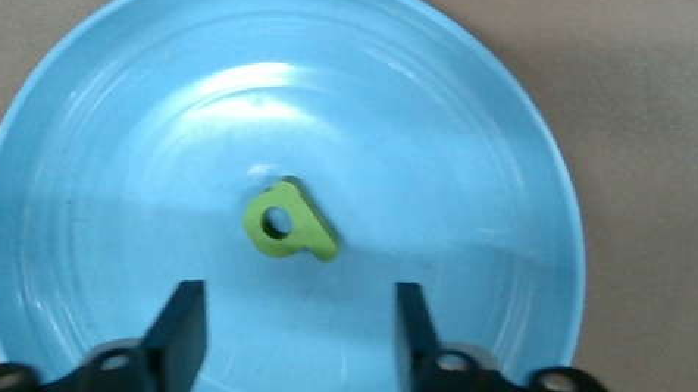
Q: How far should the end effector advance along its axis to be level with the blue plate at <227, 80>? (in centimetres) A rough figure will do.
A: Around 4 centimetres.
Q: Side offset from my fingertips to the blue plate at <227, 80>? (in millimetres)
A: Left: 26 millimetres.
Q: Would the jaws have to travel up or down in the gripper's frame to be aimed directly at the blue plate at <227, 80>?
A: Up.
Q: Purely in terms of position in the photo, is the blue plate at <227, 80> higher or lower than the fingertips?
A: Higher.
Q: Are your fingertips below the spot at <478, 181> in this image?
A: Yes.
